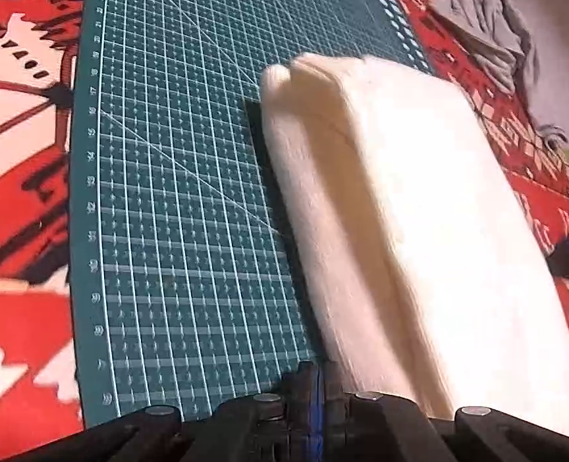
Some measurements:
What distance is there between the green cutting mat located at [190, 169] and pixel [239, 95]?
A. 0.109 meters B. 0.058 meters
B. 0.058 meters
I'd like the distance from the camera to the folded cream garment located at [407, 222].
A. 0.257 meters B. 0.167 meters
B. 0.167 meters
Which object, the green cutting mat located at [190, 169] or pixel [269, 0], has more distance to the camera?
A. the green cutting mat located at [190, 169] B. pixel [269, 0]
B. pixel [269, 0]
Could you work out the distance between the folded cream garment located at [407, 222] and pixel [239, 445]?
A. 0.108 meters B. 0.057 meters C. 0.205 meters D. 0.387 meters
A. 0.108 meters
